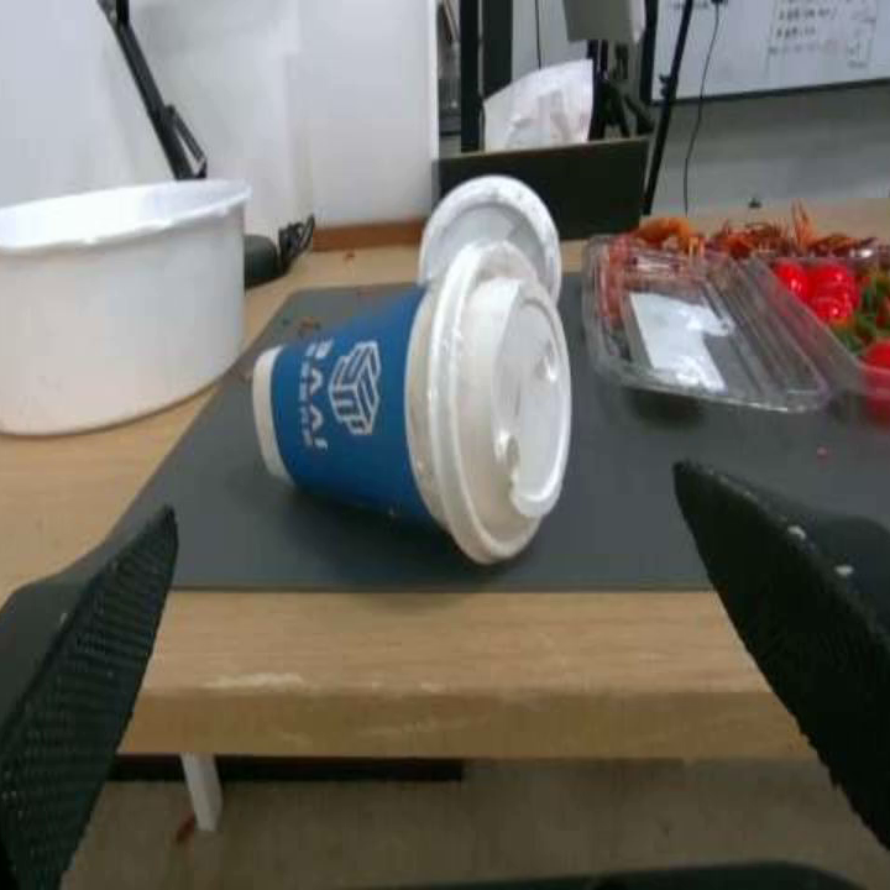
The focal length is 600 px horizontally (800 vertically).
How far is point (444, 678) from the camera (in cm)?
19.7
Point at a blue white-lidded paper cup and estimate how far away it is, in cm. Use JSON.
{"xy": [423, 412], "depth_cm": 20.0}
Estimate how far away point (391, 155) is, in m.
0.745
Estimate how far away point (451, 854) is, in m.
1.001
